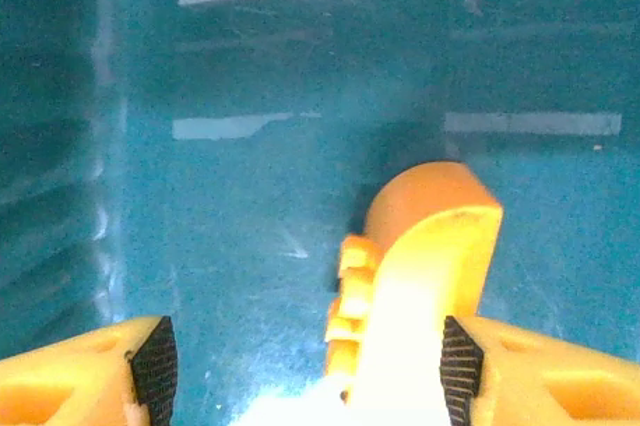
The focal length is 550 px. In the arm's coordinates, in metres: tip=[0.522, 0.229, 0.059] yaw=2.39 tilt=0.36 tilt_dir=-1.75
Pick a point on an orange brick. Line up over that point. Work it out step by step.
Orange brick: pixel (418, 284)
Going straight down, the gripper lands at: (326, 299)
Error right in the picture ~ 0.018 m
Error up in the picture ~ 0.009 m
Picture right, in the arm's axes = (cos(yaw), sin(yaw)) = (cos(2.39), sin(2.39)) = (-0.731, 0.683)
Picture up, in the arm's axes = (-sin(yaw), cos(yaw)) = (-0.683, -0.731)
Move = error right * picture right + error up * picture up = 0.018 * (-0.731, 0.683) + 0.009 * (-0.683, -0.731) = (-0.019, 0.006) m
Target = tip + move = (0.522, 0.229) + (-0.019, 0.006) = (0.503, 0.235) m
Distance to move = sqrt((-0.019)**2 + 0.006**2) = 0.01992 m
Lined up already (within 0.02 m)? 0.01992 < 0.02, so yes
